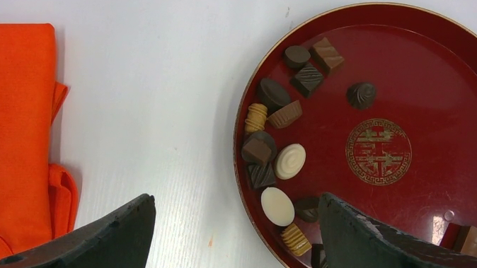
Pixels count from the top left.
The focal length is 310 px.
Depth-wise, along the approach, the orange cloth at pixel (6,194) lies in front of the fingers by 0.079 m.
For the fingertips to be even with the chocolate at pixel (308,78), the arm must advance 0.181 m.
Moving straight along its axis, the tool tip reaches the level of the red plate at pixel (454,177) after 0.105 m.
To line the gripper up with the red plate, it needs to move 0.227 m right.
